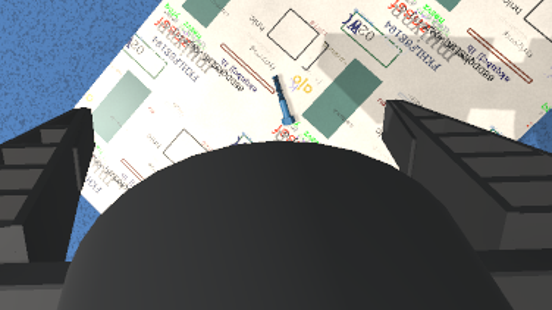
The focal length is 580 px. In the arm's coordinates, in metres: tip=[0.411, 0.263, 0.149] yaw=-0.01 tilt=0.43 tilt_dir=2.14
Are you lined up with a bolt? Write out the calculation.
Bolt: pixel (282, 103)
Where the gripper would land: (277, 92)
Gap right in the picture: about 0.003 m
Gap up in the picture: about -0.004 m
Picture right, in the arm's axes = (cos(yaw), sin(yaw)) = (cos(-0.01), sin(-0.01)) = (1.000, -0.010)
Picture up, in the arm's axes = (-sin(yaw), cos(yaw)) = (0.010, 1.000)
Move = gap right * picture right + gap up * picture up = 0.003 * (1.000, -0.010) + (-0.004) * (0.010, 1.000) = (0.003, -0.004) m
Goal = tip + move = (0.411, 0.263) + (0.003, -0.004) = (0.414, 0.259) m
Distance to move = sqrt(0.003^2 + (-0.004)^2) = 0.005 m
Lined up (within 0.02 m)? 0.005 < 0.02, so yes
